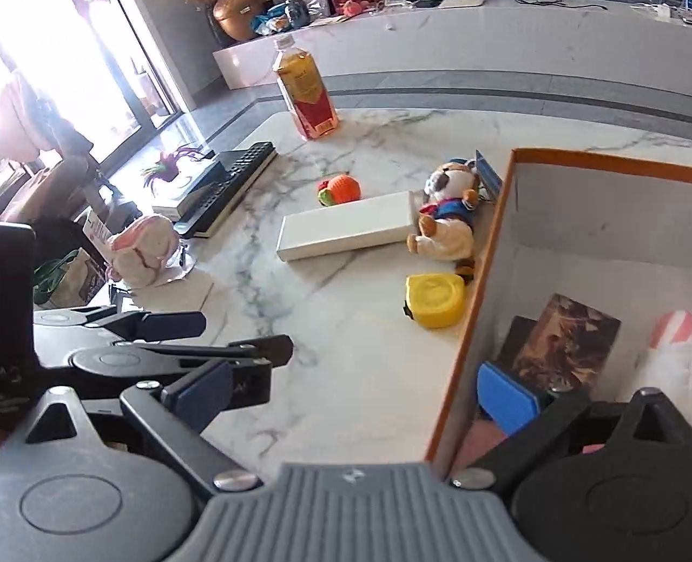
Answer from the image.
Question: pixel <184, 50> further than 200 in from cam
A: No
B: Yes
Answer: A

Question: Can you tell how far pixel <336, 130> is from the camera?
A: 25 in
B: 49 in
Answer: A

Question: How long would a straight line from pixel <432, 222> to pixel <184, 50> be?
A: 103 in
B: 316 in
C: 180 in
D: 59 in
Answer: A

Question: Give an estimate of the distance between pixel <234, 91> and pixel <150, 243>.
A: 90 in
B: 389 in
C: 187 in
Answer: A

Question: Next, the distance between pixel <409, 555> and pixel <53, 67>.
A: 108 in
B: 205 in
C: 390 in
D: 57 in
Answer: A

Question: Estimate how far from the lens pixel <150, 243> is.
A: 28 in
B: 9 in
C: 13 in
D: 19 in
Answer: D

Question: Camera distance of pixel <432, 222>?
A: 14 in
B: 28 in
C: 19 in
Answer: A

